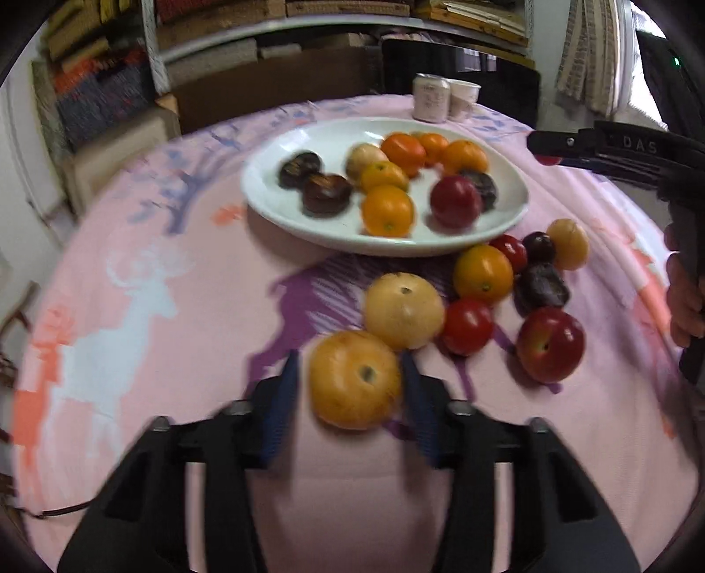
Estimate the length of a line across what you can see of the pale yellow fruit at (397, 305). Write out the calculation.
True size ≈ 4.0 cm
Edges: (369, 286), (437, 334)
Apparent size = √((437 − 369)² + (334 − 286)²) = 83 px
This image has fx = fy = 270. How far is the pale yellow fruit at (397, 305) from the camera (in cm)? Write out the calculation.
Distance from the camera = focal length × true size / apparent size = 270 × 4.0 / 83 = 13.0 cm
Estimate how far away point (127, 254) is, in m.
0.20
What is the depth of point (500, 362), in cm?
13.1
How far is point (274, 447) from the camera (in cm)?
7.1
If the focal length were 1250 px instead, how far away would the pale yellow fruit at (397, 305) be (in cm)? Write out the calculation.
Distance from the camera = focal length × true size / apparent size = 1250 × 4.0 / 83 = 60.2 cm
